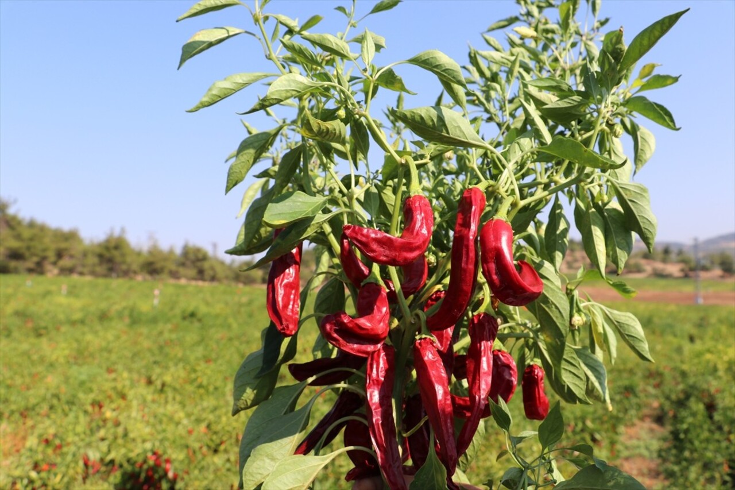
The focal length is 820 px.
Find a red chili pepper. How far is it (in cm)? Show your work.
Pixel: (461, 262)
Endpoints: (447, 327), (476, 188)
Size in the image = √((476 − 447)² + (327 − 188)²) = 142 px
Actual size ≈ 11.2 cm
Depth = focal length × actual size / size in the image = 820 × 11.2 / 142 = 64.7 cm
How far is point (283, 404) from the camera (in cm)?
76.0
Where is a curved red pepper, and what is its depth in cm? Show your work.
Pixel: (478, 374)
Endpoints: (463, 452), (487, 314)
Size in the image = √((487 − 463)² + (452 − 314)²) = 140 px
Actual size ≈ 12.2 cm
Depth = focal length × actual size / size in the image = 820 × 12.2 / 140 = 71.5 cm
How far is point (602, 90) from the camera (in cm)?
71.0
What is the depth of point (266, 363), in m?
0.748
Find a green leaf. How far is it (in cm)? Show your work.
Pixel: (441, 126)
Endpoints: (393, 110), (488, 145)
Size in the image = √((488 − 393)² + (145 − 110)²) = 101 px
Actual size ≈ 7.9 cm
Depth = focal length × actual size / size in the image = 820 × 7.9 / 101 = 64.1 cm
